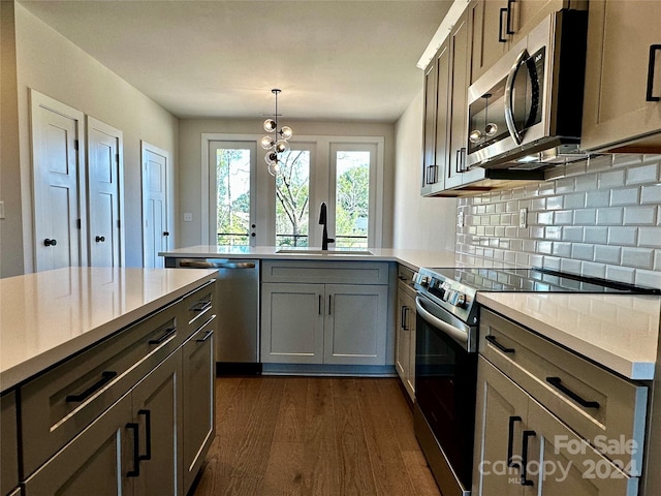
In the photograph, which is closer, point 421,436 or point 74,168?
point 421,436

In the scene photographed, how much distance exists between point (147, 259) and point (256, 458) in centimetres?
352

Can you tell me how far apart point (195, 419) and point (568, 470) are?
125 cm

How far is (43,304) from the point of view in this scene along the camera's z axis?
1.09 meters

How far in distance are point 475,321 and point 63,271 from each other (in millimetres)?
1729

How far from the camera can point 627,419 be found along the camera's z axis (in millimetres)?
695

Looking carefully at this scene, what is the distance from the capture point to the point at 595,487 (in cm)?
77

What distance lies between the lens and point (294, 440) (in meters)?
2.08

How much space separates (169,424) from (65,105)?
9.95ft

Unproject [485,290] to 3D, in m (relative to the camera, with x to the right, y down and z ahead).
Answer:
(0.51, 0.14, 1.32)

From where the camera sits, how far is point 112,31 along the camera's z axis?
3.10 m

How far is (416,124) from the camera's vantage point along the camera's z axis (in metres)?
4.40

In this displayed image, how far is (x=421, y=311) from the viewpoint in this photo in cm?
194

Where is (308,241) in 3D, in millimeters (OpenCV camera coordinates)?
(-321, -97, 5828)

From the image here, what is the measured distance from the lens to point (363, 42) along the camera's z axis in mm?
3191

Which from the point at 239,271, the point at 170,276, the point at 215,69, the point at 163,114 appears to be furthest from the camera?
the point at 163,114

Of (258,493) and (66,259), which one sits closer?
(258,493)

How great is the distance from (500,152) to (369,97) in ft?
10.8

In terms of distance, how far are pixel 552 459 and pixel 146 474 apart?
1.03 metres

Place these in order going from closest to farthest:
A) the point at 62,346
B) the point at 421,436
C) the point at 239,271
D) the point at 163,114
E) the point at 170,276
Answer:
the point at 62,346, the point at 170,276, the point at 421,436, the point at 239,271, the point at 163,114

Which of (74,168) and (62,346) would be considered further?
(74,168)

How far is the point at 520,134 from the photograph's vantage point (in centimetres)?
140

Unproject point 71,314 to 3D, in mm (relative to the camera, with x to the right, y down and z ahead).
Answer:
(-620, 160, 967)
